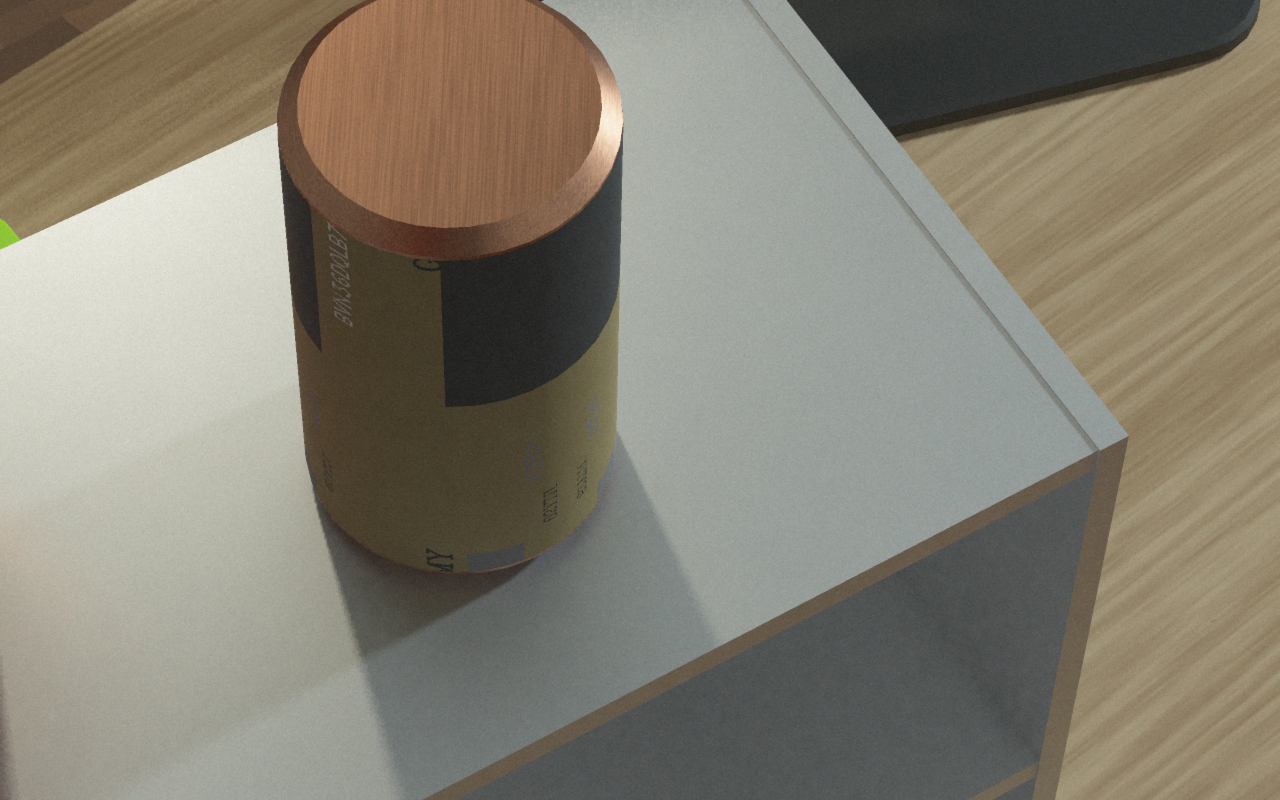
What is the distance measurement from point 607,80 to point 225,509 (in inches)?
5.73

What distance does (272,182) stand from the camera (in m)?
0.966

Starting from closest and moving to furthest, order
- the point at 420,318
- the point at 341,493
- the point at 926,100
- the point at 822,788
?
the point at 420,318 → the point at 341,493 → the point at 822,788 → the point at 926,100

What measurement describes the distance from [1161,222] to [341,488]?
47.8 centimetres

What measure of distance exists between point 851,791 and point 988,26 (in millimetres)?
372

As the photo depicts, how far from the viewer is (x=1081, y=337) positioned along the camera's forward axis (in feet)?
4.237

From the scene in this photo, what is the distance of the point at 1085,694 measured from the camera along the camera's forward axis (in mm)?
1224

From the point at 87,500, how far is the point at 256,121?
0.425 metres

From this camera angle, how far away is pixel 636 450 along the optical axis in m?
0.929

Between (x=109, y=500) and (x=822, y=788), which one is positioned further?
(x=822, y=788)

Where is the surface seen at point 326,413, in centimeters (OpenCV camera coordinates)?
(-6.3, 0.3, 87.8)

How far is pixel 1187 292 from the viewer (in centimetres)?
130.1

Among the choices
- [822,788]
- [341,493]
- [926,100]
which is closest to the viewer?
[341,493]

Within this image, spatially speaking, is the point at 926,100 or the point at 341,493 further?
the point at 926,100

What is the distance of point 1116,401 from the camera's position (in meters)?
1.279

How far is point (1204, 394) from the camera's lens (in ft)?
4.203

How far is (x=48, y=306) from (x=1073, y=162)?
0.464 meters

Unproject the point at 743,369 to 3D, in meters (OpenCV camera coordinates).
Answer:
(0.022, -0.007, 0.941)

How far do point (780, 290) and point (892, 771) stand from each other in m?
0.149

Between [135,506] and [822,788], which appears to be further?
[822,788]

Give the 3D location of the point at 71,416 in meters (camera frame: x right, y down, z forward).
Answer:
(-0.122, 0.004, 0.931)

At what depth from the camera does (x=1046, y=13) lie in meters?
1.346

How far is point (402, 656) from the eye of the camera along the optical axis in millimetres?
900
